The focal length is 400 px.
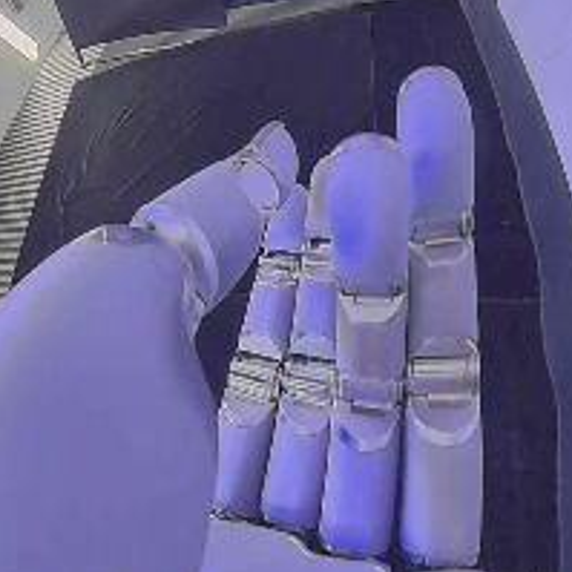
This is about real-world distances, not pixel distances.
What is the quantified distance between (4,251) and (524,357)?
1419 millimetres

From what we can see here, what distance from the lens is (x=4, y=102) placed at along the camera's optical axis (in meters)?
1.456

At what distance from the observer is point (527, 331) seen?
707 millimetres

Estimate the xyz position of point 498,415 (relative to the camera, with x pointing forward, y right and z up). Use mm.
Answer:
(673, 400, -183)

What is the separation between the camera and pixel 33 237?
102.3 cm

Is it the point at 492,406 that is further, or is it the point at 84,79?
the point at 84,79

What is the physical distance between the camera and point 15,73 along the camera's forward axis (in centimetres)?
151.9

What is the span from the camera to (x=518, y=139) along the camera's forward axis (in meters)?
0.321

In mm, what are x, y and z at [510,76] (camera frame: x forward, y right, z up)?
(328, 217, 153)

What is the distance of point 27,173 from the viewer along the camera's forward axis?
1156 mm

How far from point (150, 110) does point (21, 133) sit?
664mm

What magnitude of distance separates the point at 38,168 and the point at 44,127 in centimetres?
18.2

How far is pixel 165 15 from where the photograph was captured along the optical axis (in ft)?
3.782

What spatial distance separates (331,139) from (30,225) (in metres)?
0.931

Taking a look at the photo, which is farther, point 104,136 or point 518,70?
point 104,136

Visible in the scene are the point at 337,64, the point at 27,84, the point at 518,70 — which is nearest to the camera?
the point at 518,70

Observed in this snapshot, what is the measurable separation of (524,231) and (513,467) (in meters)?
0.372

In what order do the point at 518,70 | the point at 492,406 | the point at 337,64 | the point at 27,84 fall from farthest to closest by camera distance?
the point at 27,84 > the point at 337,64 > the point at 492,406 > the point at 518,70

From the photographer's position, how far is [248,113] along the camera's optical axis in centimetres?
99.4

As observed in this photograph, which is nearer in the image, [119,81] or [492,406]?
[492,406]

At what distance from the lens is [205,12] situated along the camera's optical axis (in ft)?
3.759

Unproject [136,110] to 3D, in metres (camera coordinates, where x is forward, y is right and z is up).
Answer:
(1.122, -0.455, 0.452)

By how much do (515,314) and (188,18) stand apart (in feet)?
3.792
